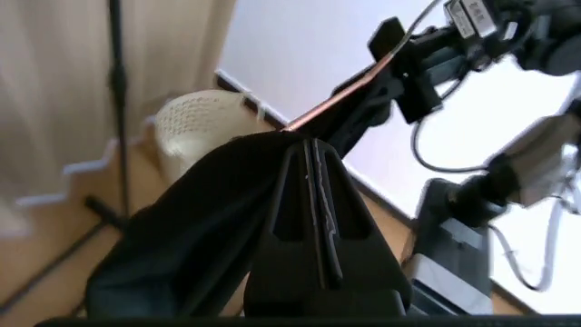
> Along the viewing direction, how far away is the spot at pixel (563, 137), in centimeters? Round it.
Estimated at 40 centimeters.
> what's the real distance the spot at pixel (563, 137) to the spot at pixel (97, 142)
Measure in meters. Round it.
Best guess: 1.30 meters.
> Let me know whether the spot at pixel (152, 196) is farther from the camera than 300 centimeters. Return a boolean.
False
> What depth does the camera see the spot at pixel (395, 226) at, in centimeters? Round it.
Estimated at 173 centimeters.
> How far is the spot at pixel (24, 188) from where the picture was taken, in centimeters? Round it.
It's about 91 centimeters away.
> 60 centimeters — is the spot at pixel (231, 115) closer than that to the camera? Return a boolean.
False
